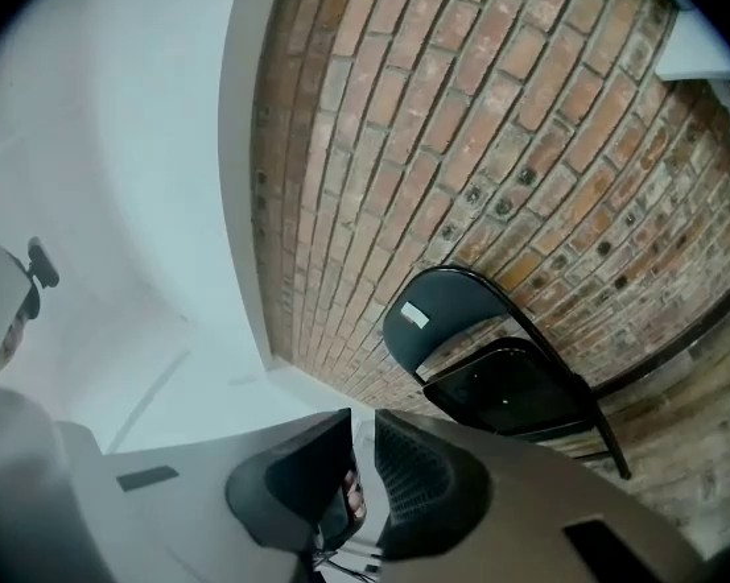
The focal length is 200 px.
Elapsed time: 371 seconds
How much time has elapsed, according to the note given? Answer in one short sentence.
The elapsed time is 371 seconds.
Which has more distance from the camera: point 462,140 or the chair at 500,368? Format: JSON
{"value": "chair at 500,368"}
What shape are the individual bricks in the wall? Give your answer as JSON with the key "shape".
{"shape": "rectangular"}
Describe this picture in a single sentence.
A tilted wide-angle view past a gripper's dark fingers shows a black folding chair in front of a brick wall, with a white surface on the left and a wood-look floor at the lower right.
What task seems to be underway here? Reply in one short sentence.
The gripper seems to be being held or moved around in a room, with no clear object being handled.
